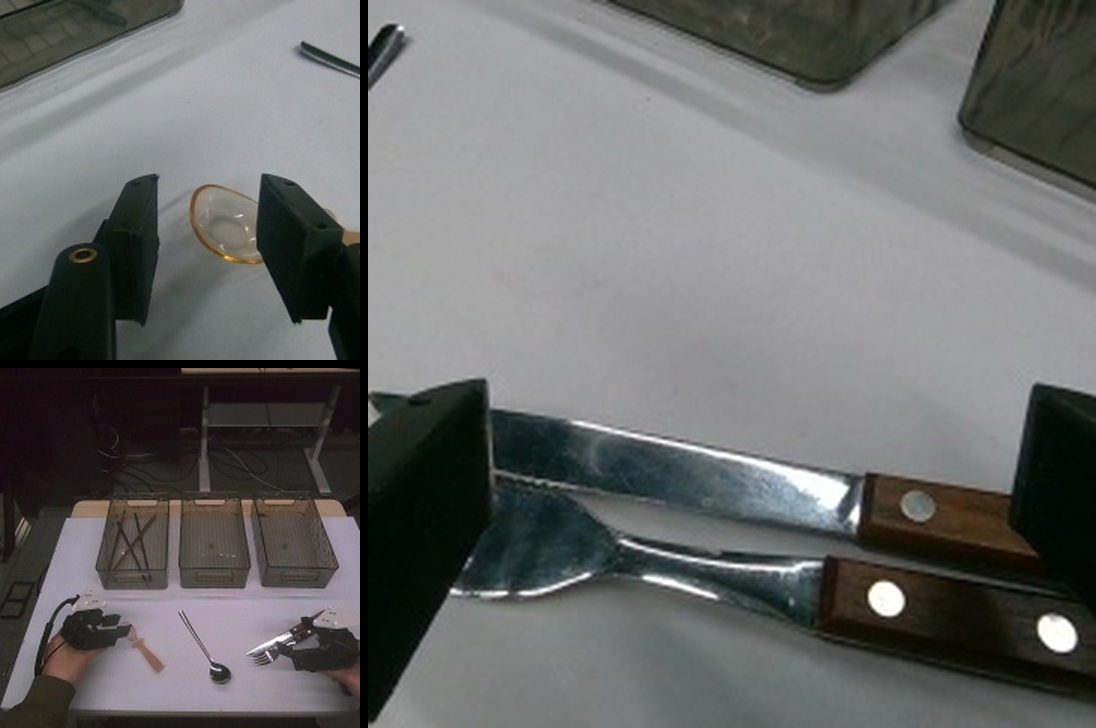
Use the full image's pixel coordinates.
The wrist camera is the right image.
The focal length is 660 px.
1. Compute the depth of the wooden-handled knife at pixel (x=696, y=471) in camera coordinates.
approx. 0.132 metres
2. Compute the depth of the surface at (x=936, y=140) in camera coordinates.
approx. 0.196 metres
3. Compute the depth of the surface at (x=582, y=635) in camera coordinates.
approx. 0.116 metres
